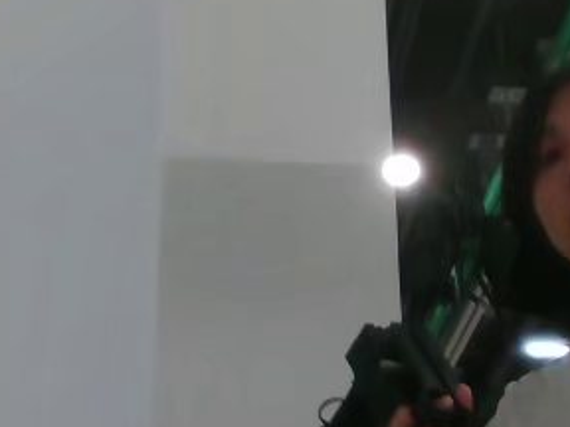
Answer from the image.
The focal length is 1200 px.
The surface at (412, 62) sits 182.5in from the camera.
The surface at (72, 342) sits 34.5in from the camera.
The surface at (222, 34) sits 85.1in from the camera.
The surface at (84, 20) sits 39.8in from the camera.
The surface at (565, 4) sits 165.1in from the camera.
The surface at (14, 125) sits 37.5in from the camera.
